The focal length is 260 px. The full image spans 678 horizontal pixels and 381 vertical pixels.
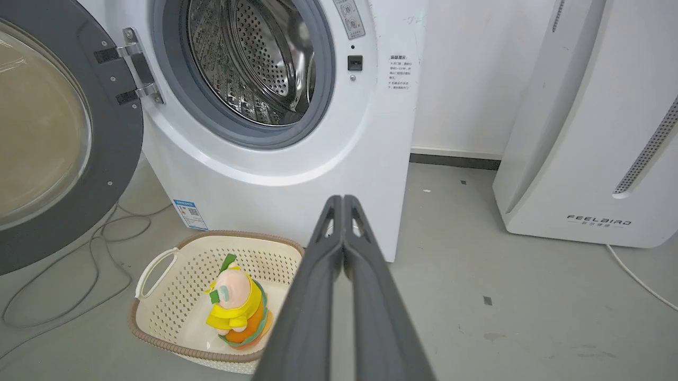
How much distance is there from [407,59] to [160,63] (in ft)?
1.474

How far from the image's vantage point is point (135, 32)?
1.483 ft

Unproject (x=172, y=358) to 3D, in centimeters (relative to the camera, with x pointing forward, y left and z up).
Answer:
(52.3, 34.3, -35.4)

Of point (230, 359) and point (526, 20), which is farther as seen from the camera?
point (526, 20)

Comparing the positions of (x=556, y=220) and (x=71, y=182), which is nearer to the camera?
(x=71, y=182)

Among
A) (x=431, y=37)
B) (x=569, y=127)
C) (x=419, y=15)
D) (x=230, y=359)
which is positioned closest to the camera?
(x=419, y=15)

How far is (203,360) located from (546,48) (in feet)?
2.976

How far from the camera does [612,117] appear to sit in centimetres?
46.5

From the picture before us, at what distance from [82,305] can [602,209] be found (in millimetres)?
1289

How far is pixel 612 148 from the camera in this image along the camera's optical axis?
0.497m

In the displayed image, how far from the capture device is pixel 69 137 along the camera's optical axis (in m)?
0.404

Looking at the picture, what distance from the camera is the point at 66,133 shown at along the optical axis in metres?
0.400

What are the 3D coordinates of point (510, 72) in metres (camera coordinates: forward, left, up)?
(0.763, -0.511, 0.344)

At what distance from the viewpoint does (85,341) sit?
55.3cm

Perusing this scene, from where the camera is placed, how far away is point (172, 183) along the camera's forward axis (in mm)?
657

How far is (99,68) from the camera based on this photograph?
421 millimetres

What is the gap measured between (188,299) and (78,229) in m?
0.254
